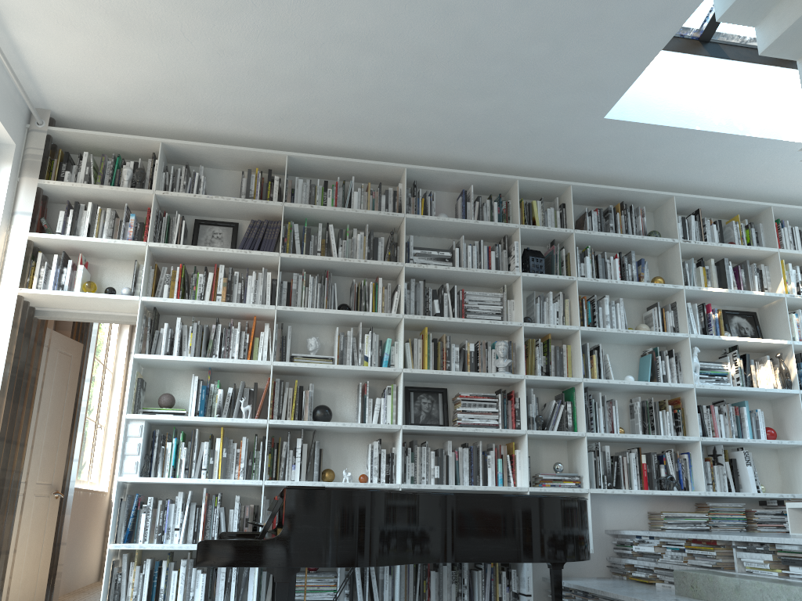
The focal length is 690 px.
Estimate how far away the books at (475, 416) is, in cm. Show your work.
Endpoints: (453, 415), (498, 416)
Real span ≈ 30.9 cm
Span in the image = sqrt((498 - 453)^2 + (416 - 415)^2) = 45 px
Depth = focal length * real span / span in the image = 690 * 30.9 / 45 = 473.8 cm
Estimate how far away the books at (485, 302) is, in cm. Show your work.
Endpoints: (464, 300), (502, 302)
Real span ≈ 27.2 cm
Span in the image = sqrt((502 - 464)^2 + (302 - 300)^2) = 38 px
Depth = focal length * real span / span in the image = 690 * 27.2 / 38 = 493.9 cm
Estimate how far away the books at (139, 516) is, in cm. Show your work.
Endpoints: (143, 496), (137, 543)
Real span ≈ 28.7 cm
Span in the image = sqrt((143 - 137)^2 + (543 - 496)^2) = 47 px
Depth = focal length * real span / span in the image = 690 * 28.7 / 47 = 421.3 cm
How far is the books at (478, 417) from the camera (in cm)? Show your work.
Endpoints: (452, 416), (498, 418)
Real span ≈ 31.2 cm
Span in the image = sqrt((498 - 452)^2 + (418 - 416)^2) = 46 px
Depth = focal length * real span / span in the image = 690 * 31.2 / 46 = 468.0 cm
